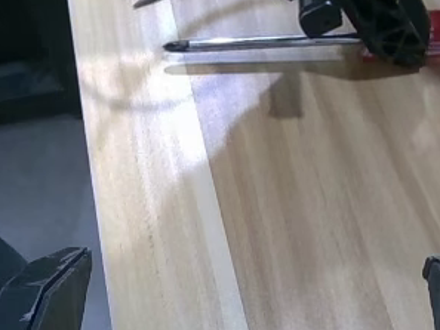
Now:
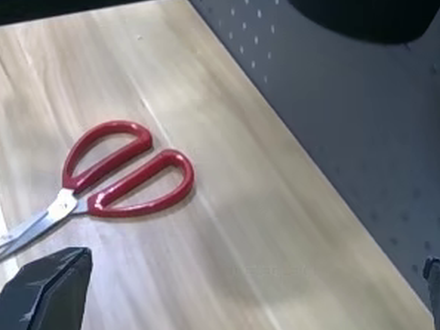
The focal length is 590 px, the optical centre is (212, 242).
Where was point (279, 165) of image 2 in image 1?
out of view
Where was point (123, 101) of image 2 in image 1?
out of view
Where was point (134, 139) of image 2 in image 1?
out of view
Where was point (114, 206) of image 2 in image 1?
out of view
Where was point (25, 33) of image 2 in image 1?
out of view
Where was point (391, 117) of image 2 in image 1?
out of view
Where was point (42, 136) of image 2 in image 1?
out of view
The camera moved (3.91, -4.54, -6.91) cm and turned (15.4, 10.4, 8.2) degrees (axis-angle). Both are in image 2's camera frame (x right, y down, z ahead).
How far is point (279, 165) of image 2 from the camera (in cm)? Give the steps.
In image 1: out of view, so can't triangulate
Estimated depth ≈ 47.2 cm
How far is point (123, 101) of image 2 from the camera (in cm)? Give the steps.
In image 1: out of view, so can't triangulate
Estimated depth ≈ 50.9 cm
